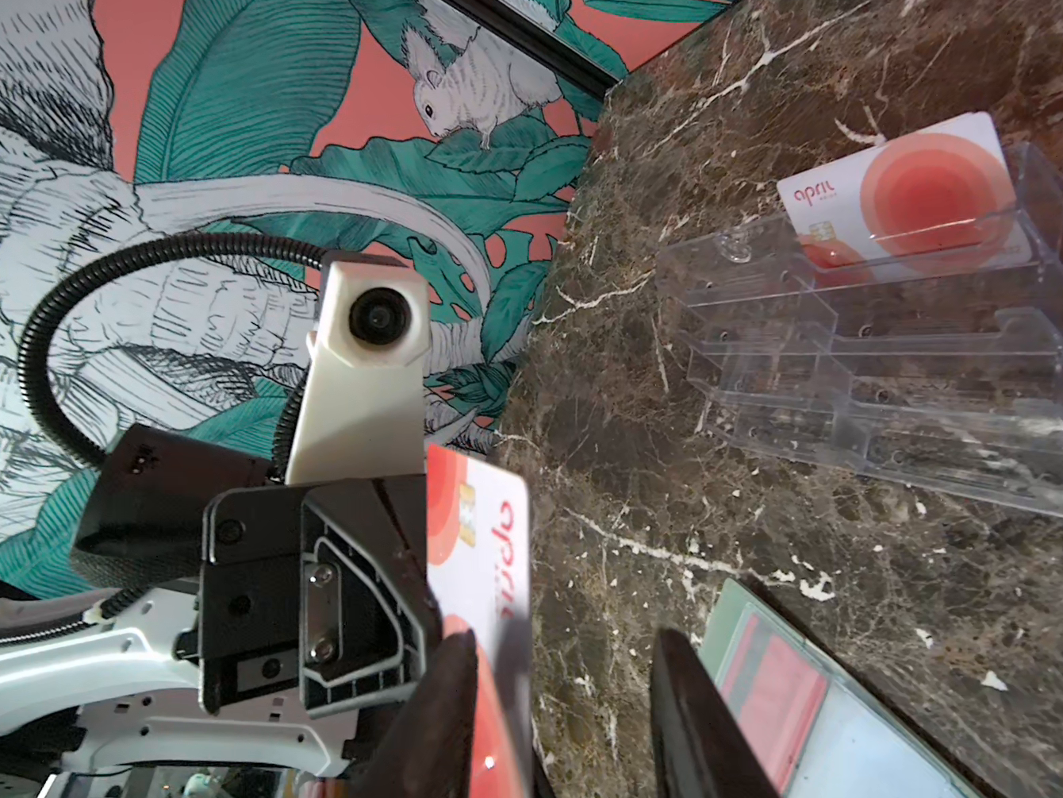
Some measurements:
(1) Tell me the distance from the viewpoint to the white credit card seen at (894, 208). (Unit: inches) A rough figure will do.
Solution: Roughly 9 in
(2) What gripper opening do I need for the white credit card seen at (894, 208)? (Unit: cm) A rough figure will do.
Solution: Roughly 5 cm
